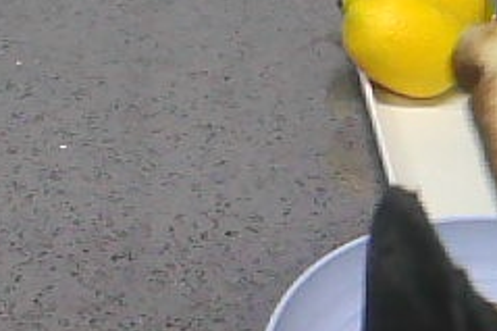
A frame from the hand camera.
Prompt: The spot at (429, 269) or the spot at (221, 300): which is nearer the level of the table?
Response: It's the spot at (221, 300).

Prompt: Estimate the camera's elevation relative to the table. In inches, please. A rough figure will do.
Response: It's 11 inches up.

